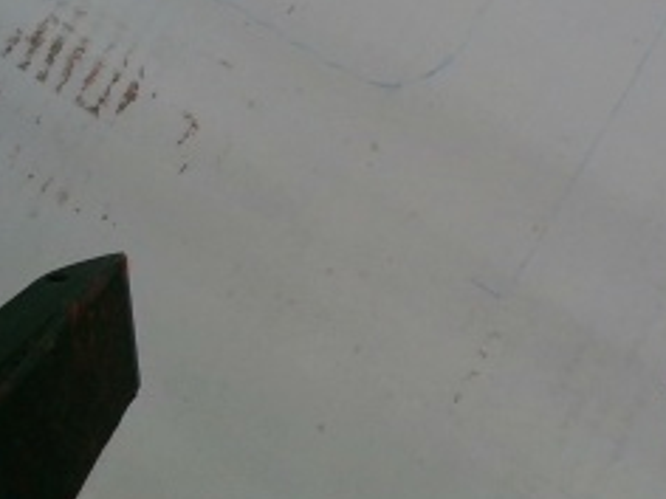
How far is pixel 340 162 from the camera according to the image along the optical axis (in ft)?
0.935

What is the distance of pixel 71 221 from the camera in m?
0.295

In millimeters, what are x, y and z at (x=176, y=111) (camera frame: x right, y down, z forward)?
(-76, -67, 298)

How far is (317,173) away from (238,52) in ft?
0.241

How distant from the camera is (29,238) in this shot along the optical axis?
0.971ft

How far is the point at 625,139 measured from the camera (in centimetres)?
27.2

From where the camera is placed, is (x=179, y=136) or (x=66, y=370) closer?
(x=66, y=370)

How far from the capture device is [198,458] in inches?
10.71

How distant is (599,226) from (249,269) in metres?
0.157

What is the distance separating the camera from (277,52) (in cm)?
29.7

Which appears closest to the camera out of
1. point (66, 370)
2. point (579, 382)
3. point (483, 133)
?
point (66, 370)

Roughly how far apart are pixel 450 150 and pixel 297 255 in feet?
0.277

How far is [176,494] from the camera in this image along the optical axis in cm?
27.1

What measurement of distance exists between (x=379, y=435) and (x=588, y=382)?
9.2cm

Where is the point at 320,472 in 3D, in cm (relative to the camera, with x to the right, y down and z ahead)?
(-0.5, 9.6, 26.5)

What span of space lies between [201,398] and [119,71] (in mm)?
164

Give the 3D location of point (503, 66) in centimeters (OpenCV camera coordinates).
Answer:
(8.0, -8.6, 28.4)

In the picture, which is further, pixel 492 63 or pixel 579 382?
pixel 492 63

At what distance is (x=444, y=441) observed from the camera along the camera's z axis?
0.261 m

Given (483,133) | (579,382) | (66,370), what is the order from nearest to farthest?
1. (66,370)
2. (579,382)
3. (483,133)

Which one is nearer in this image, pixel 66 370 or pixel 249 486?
pixel 66 370

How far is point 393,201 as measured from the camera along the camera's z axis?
280mm

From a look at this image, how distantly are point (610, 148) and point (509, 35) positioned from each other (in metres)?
0.071
